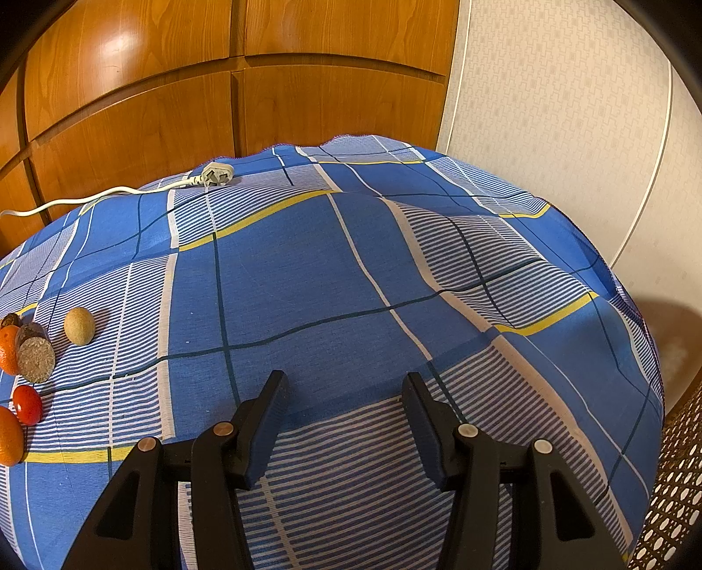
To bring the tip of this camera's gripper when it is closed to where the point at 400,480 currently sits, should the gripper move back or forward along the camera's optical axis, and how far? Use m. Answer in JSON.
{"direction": "back", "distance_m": 0.036}

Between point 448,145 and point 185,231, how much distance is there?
517mm

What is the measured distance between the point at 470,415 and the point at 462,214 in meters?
0.224

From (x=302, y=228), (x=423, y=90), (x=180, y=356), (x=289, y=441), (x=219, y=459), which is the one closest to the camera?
(x=219, y=459)

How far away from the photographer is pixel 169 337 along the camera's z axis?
130 mm

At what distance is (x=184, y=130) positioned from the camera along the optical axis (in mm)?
281

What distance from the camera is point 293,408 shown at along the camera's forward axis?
11.4 cm

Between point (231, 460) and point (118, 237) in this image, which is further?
point (118, 237)

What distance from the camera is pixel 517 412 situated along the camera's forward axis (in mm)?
104

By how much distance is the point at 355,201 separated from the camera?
0.195 metres

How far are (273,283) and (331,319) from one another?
0.151 ft

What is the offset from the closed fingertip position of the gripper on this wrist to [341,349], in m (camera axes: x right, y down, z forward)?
(-0.003, -0.014, 0.009)

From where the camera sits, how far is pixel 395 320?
0.503 ft

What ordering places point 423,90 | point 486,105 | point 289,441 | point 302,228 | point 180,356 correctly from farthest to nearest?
point 423,90, point 486,105, point 302,228, point 180,356, point 289,441

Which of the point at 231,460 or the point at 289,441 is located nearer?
the point at 231,460

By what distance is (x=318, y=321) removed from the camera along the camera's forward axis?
5.88 inches

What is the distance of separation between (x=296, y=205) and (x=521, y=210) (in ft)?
1.002

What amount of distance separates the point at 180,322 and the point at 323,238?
0.112 m

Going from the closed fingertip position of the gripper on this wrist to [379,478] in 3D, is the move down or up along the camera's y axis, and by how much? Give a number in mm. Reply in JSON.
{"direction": "down", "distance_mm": 35}

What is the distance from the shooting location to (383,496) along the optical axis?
8.8 cm

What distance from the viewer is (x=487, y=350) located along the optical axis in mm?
132

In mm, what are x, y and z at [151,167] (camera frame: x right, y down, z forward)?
(-294, -209, 291)

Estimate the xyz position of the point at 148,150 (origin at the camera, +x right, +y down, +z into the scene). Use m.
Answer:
(-0.291, -0.230, 0.272)

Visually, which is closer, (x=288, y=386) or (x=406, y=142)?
(x=288, y=386)

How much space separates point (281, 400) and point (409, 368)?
65mm

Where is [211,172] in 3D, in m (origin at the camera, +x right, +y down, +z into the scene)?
(-0.147, -0.146, 0.246)

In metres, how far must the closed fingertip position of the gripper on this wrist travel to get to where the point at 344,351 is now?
0.015
